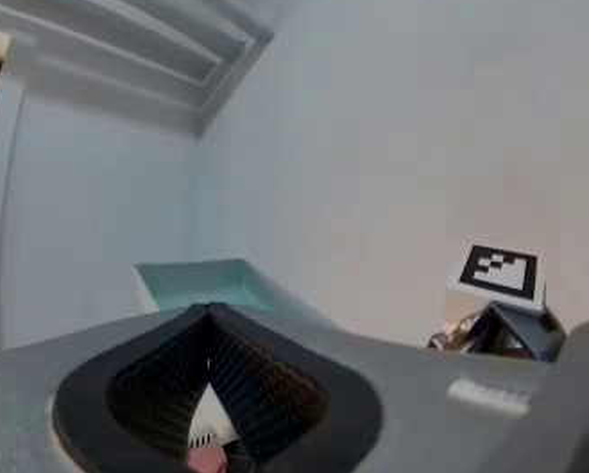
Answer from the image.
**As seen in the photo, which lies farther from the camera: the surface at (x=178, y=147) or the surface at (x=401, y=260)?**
the surface at (x=178, y=147)

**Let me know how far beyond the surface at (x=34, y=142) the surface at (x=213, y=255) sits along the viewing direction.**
65.8 centimeters

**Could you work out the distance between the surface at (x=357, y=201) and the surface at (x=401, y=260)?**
24.4 centimeters

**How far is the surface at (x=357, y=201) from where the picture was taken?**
96.6 centimeters

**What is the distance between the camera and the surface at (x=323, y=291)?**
104.1 centimeters

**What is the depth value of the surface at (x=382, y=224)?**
92.5 centimeters

